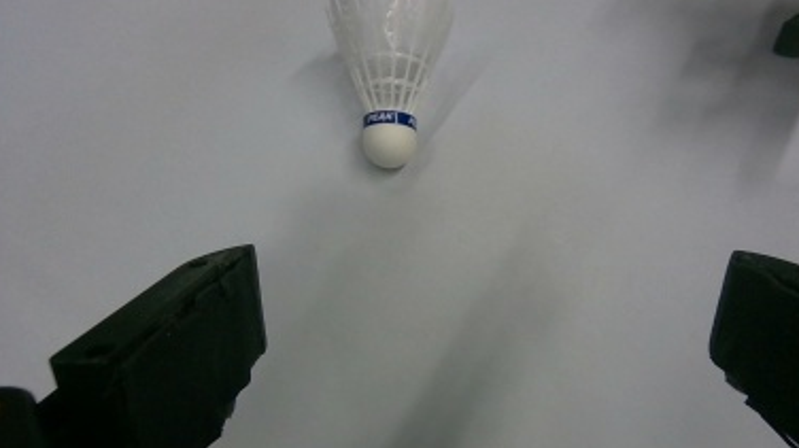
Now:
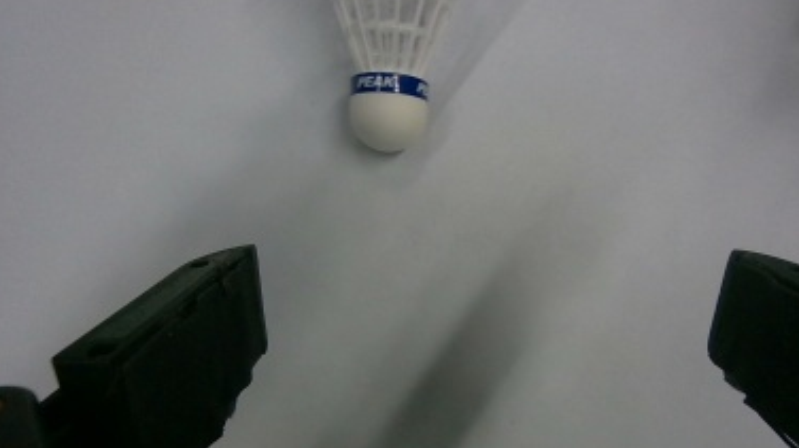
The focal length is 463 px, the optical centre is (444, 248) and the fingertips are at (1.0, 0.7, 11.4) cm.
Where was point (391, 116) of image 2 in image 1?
[391, 140]
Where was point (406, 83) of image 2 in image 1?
[401, 117]
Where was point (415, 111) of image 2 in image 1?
[408, 137]
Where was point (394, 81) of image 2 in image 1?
[393, 116]
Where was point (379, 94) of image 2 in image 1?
[382, 124]
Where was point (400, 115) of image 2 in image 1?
[398, 139]
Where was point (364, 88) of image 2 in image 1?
[372, 121]
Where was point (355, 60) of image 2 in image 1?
[366, 107]
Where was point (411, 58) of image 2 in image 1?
[404, 101]
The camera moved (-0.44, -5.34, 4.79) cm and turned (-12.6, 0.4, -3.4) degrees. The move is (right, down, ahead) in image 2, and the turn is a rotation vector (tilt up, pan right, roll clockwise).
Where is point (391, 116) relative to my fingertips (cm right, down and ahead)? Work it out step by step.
Same point in image 1: (391, 140)
Lens distortion: small
Without the rotation = (391, 140) rotated by (12.6, -0.4, 3.4) degrees = (393, 21)
Shift in y = 21 - 116 = -95 px
Pixels from centre = 21 - 248 = -227 px
Depth = (focal length × move down - pixels from centre × move ahead) / shift = (463 × (-5.34) - (-227) × 4.79) / (-95) = (-2472.42 - (-1087.33)) / (-95) = -1385.09 / (-95) = 14.6 cm
Right of the camera = (x - centre x) × depth / focal length = (391 - 444) × 14.6 / 463 = -1.7 cm
Down from the camera = (y - centre y) × depth / focal length = (116 - 248) × 14.6 / 463 = -4.2 cm
Offset = (right, down, depth) - fingertips = (-1.7, -4.2, 14.6) - (1.0, 0.7, 11.4) = (-2.7, -4.9, 3.2) cm
Between the fingers? no
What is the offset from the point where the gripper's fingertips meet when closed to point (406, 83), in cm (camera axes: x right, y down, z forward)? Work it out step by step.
Same point in image 1: (401, 117)
Lens distortion: small
Without the rotation = (401, 117) rotated by (12.6, -0.4, 3.4) degrees = (405, -5)
Shift in y = -5 - 83 = -88 px
Pixels from centre = -5 - 248 = -253 px
Depth = (focal length × move down - pixels from centre × move ahead) / shift = (463 × (-5.34) - (-253) × 4.79) / (-88) = (-2472.42 - (-1211.87)) / (-88) = -1260.55 / (-88) = 14.3 cm
Right of the camera = (x - centre x) × depth / focal length = (406 - 444) × 14.3 / 463 = -1.2 cm
Down from the camera = (y - centre y) × depth / focal length = (83 - 248) × 14.3 / 463 = -5.1 cm
Offset = (right, down, depth) - fingertips = (-1.2, -5.1, 14.3) - (1.0, 0.7, 11.4) = (-2.2, -5.8, 2.9) cm
Between the fingers? no
